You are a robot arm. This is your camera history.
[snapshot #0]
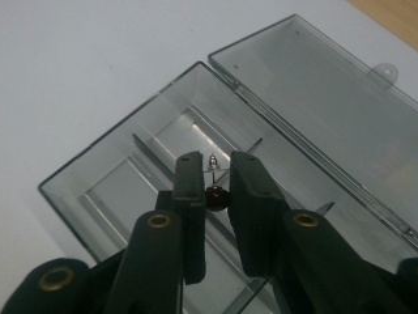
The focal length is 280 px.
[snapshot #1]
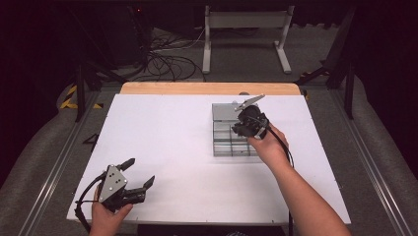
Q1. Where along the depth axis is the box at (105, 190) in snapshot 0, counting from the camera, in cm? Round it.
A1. 19

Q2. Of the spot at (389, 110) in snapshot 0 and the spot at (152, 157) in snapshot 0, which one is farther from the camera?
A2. spot at (389, 110) in snapshot 0

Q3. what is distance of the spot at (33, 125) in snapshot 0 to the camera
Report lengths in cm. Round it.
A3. 20

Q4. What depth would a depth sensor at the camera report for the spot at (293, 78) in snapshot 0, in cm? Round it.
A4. 24

